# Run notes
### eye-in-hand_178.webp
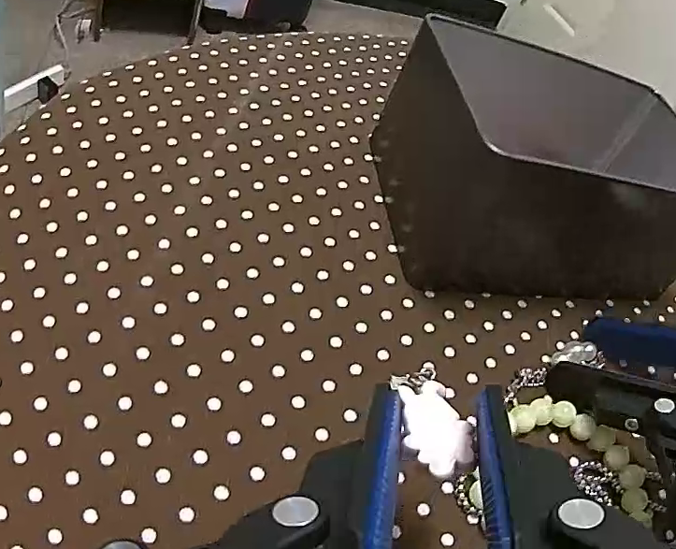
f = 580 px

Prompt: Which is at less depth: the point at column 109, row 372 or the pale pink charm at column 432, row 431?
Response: pale pink charm at column 432, row 431

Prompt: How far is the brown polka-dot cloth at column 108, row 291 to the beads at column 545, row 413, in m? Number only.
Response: 0.149

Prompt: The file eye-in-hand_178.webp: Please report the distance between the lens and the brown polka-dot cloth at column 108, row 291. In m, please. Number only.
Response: 0.173

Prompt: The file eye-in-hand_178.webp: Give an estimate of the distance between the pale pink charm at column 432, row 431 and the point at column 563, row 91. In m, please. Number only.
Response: 0.203

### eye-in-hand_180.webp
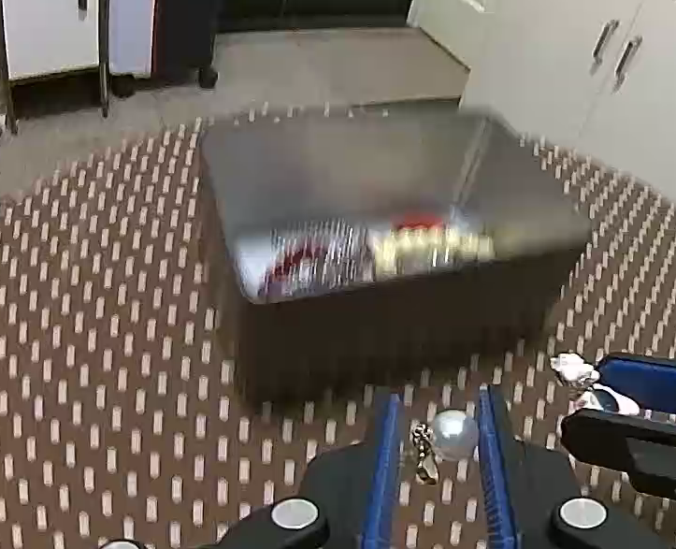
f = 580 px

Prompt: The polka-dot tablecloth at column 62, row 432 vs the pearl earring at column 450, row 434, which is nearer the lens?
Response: pearl earring

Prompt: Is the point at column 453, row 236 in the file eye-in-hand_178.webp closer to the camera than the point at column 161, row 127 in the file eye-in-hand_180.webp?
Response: Yes

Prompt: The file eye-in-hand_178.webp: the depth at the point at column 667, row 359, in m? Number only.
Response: 0.190

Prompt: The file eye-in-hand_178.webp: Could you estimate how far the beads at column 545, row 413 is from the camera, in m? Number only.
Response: 0.185

